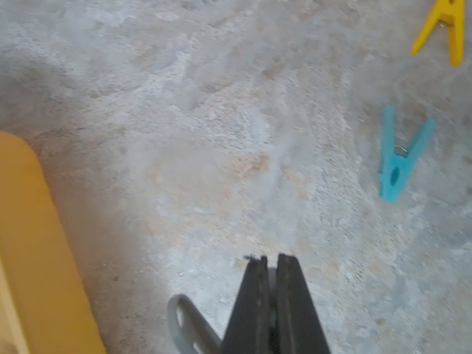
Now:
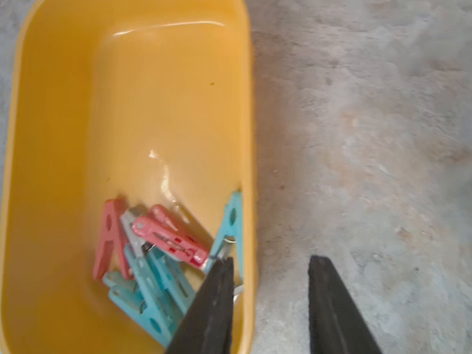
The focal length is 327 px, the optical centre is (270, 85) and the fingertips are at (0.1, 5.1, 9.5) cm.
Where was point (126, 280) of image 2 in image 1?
out of view
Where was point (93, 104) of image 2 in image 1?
out of view
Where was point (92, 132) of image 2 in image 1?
out of view
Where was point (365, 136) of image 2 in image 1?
[173, 187]
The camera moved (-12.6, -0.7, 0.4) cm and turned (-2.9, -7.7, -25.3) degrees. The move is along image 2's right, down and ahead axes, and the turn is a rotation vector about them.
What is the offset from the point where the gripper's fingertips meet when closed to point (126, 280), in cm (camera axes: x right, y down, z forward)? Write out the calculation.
In image 1: out of view, so can't triangulate
Depth ≈ 24.3 cm
Right of the camera ≈ -10.7 cm
Down from the camera ≈ 13.5 cm
From the fingertips = (right, down, depth) - fingertips = (-10.7, 13.5, 24.3) - (0.1, 5.1, 9.5) = (-10.8, 8.4, 14.8) cm
Between the fingers? no
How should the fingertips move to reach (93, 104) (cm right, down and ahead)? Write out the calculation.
In image 1: out of view, so can't triangulate
Depth ≈ 27.7 cm
Right of the camera = (x - centre x) · depth / focal length = (93 - 270) · 27.7 / 327 = -15.0 cm
Down from the camera = (y - centre y) · depth / focal length = (104 - 85) · 27.7 / 327 = 1.6 cm
From the fingertips = (right, down, depth) - fingertips = (-15.0, 1.6, 27.7) - (0.1, 5.1, 9.5) = (-15.1, -3.5, 18.2) cm
Between the fingers? no
